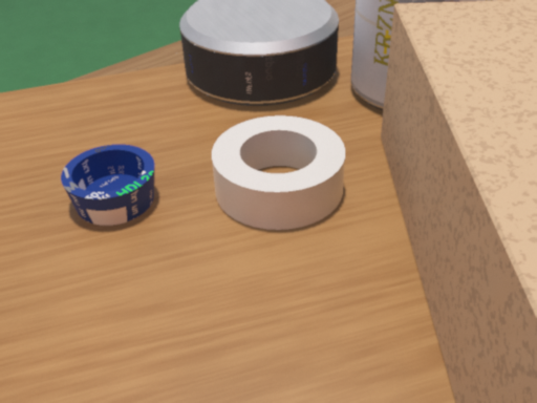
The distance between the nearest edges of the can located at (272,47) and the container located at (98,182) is 68 mm.
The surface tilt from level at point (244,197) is 90 deg.
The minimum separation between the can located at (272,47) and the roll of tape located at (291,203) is 38 mm.
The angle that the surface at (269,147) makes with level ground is 90 deg.
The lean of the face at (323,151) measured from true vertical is 90 deg.
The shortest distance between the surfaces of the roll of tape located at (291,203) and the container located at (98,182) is 24 mm.
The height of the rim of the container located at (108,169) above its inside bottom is 12 mm.
